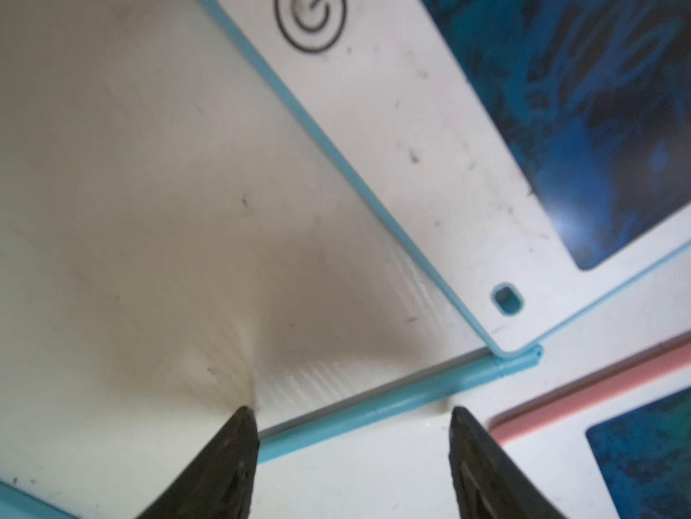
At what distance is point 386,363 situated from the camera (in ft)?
0.311

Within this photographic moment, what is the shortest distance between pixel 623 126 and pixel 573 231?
0.90 inches

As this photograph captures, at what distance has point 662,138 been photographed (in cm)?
6.2

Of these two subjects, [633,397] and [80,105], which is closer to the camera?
[80,105]

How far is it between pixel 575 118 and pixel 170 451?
158 millimetres

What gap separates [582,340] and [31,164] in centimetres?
15.5

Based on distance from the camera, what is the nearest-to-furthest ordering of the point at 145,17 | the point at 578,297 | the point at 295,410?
the point at 145,17, the point at 578,297, the point at 295,410

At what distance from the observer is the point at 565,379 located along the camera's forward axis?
0.312ft

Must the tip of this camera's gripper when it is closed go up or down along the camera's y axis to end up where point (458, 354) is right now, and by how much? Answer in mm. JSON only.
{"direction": "up", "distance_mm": 22}

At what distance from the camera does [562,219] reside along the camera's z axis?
2.75 inches

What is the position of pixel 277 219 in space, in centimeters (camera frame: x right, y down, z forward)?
(-1.8, -1.0, 7.5)

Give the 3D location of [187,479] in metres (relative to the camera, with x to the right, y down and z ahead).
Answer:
(-0.036, 0.047, 0.067)

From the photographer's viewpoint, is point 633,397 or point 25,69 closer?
point 25,69

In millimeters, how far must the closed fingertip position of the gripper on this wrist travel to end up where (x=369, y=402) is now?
8

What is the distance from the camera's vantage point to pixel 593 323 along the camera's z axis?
8.4cm

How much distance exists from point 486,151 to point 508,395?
0.258 feet

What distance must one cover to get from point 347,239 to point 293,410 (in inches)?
2.50

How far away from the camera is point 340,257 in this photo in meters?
0.079

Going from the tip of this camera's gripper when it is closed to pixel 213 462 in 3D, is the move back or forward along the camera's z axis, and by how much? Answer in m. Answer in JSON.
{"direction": "back", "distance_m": 0.023}

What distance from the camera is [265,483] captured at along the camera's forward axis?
11.7 cm

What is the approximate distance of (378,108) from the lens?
63 millimetres

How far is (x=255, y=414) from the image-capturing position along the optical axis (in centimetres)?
10.3

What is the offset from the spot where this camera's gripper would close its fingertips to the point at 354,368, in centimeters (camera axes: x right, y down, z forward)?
(0.0, -1.6, 0.0)

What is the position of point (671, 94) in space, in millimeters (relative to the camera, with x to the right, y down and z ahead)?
(69, -33, 59)

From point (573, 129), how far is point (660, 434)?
0.115 metres

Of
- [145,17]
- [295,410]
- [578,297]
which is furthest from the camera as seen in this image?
[295,410]
